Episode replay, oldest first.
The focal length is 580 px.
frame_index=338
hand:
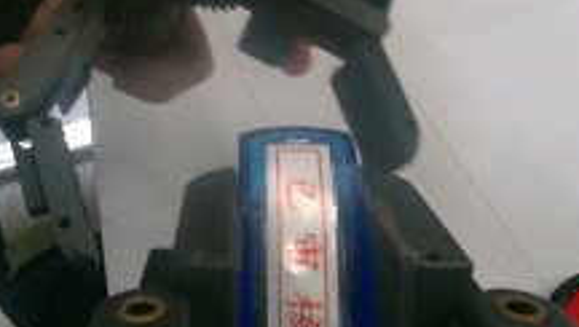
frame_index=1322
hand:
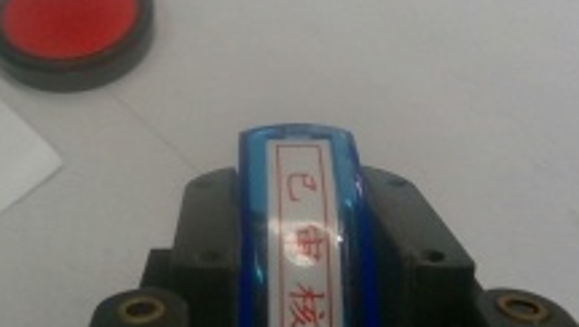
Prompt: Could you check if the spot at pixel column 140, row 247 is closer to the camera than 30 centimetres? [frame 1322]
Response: yes

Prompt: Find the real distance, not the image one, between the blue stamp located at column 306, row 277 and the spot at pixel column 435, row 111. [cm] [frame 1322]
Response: About 16.8 centimetres, straight-line.

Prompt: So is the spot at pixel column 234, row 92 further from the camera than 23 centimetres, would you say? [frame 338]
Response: yes

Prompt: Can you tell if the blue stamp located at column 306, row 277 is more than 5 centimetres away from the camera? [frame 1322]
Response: yes

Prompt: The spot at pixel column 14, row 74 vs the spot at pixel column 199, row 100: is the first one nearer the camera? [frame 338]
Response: yes

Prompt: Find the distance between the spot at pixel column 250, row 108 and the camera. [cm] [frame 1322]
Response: Around 23.2 centimetres.

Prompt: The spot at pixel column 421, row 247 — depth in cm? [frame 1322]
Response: I'd estimate 7.9 centimetres.

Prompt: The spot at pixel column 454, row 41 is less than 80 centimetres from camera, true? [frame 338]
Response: yes

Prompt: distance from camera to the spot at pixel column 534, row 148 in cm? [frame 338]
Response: That's 33.3 centimetres.

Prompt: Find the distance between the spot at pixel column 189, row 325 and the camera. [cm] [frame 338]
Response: The depth is 6.7 centimetres.

